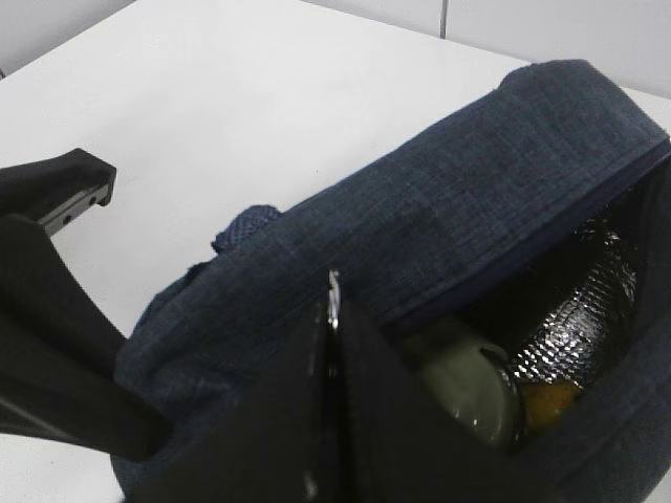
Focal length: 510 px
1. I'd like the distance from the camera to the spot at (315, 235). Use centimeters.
13.9
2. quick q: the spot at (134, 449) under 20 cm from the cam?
Yes.
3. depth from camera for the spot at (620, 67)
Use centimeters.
48.3
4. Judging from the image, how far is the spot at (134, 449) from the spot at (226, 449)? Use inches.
3.8
